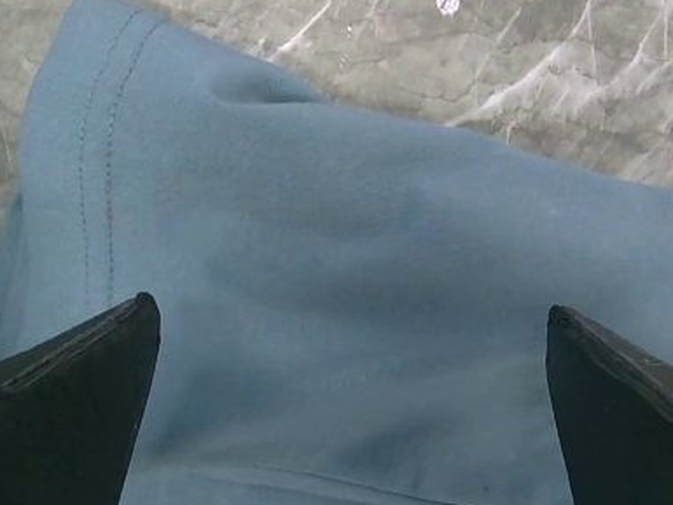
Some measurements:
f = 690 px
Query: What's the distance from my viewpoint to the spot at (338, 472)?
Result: 19.6 centimeters
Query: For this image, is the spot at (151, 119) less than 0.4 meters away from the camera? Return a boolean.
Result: True
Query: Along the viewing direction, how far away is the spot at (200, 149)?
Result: 18.4 centimeters
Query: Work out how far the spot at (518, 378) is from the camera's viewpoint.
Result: 19.4 centimeters
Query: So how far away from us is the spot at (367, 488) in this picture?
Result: 19.7 centimeters
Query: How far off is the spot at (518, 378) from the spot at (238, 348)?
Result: 7.9 centimeters
